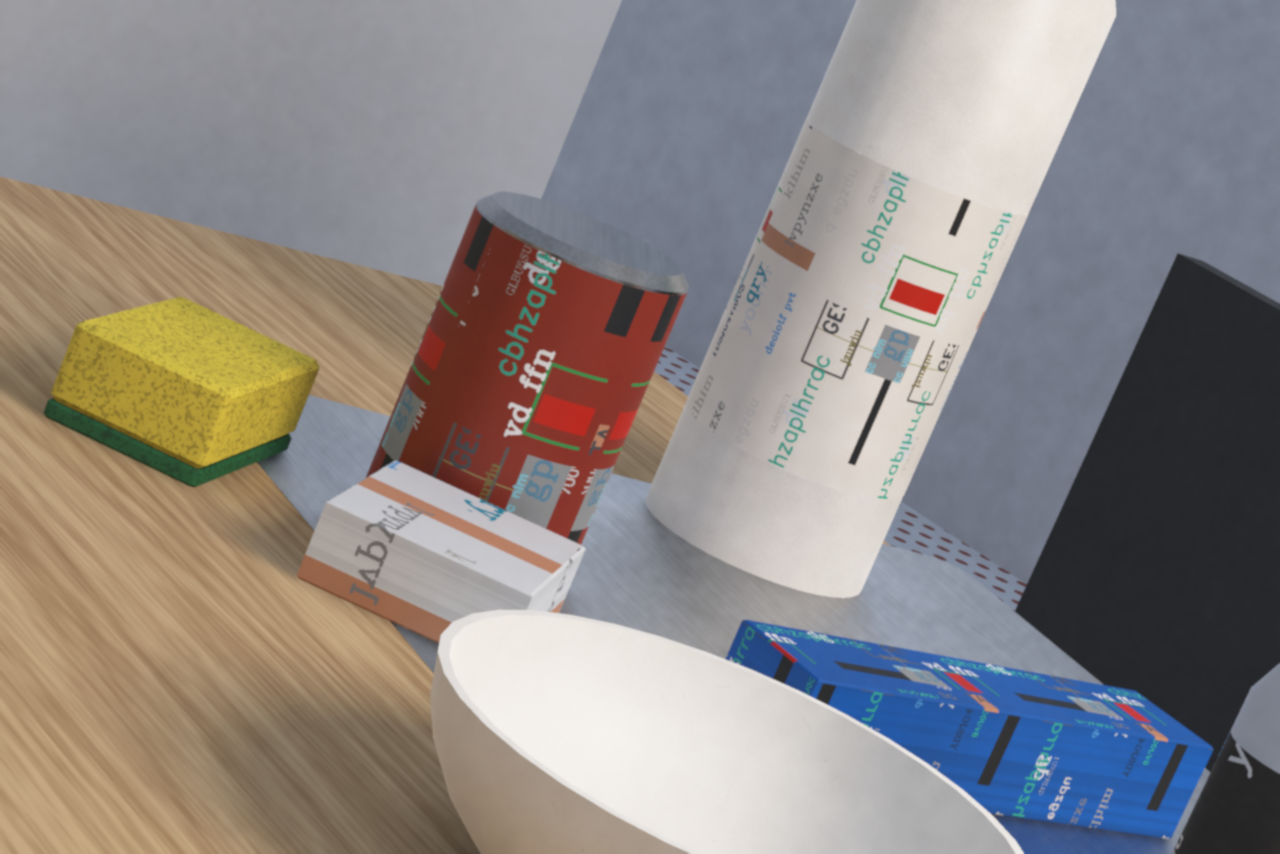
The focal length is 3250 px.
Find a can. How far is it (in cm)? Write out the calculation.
Location: (535, 360)
Edges: (426, 326), (637, 410)
Apparent size = sqrt((637 - 426)^2 + (410 - 326)^2) = 227 px
Actual size: about 7.3 cm
Distance from the camera = focal length * actual size / apparent size = 3250 * 7.3 / 227 = 104.5 cm
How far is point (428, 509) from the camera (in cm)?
99.1
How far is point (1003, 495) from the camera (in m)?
5.478
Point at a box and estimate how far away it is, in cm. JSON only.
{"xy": [1000, 728], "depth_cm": 100.3}
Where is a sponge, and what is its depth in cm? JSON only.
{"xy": [181, 389], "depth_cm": 100.3}
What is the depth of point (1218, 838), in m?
0.890
